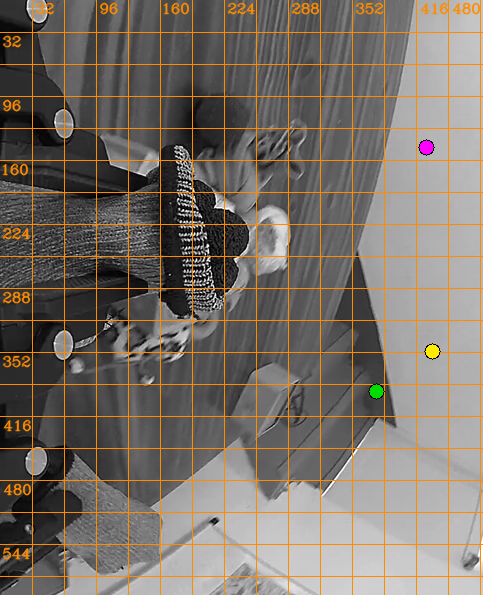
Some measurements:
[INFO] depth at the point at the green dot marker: 2.1 m.
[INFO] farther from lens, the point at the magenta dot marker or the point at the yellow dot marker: The point at the yellow dot marker.
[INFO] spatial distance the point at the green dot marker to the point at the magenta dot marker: 1.4 m.
